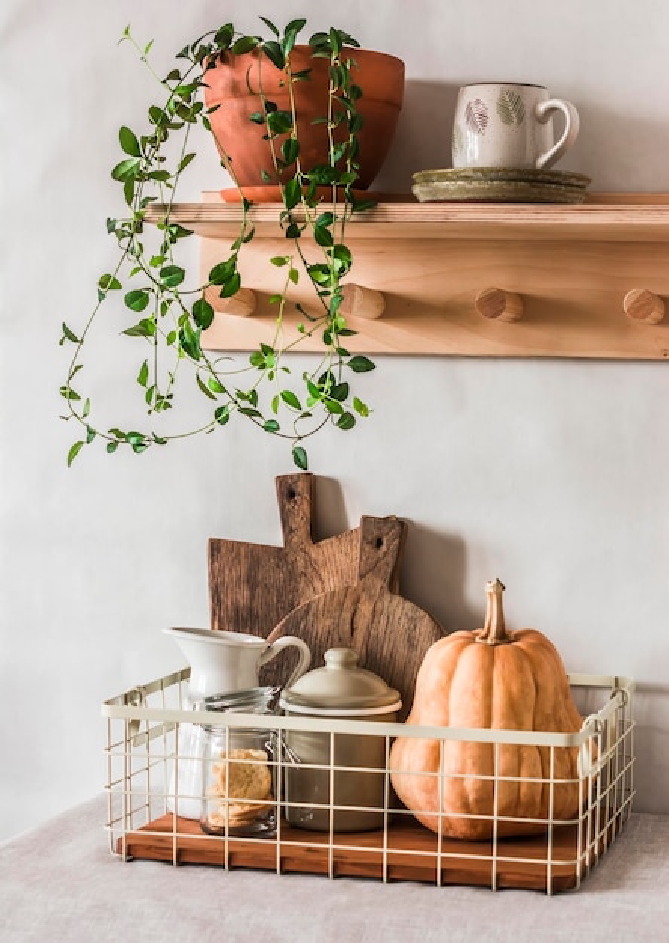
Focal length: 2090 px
What is the Euclidean distance between the white ceramic jug at (210,680) and the wire metal basket at (397,836), in meters? A rough figure will do. Return JSON.
Answer:
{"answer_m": 0.2}
The orange pumpkin is how far from the camera, in meters? A rough figure will do. Return JSON.
Answer:
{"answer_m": 1.6}
So how far away from us is the ceramic jar with lid at (332,755) in this picture, in meters? A rough figure will do. Return JSON.
Answer:
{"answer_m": 1.5}
